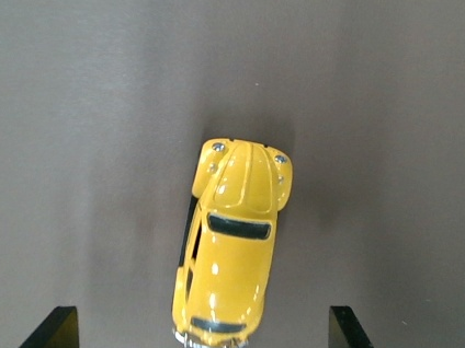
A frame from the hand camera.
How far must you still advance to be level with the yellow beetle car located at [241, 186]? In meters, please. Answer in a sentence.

Along where the gripper points, the separation between its tips and the yellow beetle car located at [241, 186] is 0.037 m.

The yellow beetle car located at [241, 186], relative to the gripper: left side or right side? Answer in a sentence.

Compared with the jaws, the yellow beetle car located at [241, 186] is off to the right.

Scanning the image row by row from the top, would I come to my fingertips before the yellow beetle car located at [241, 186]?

No.

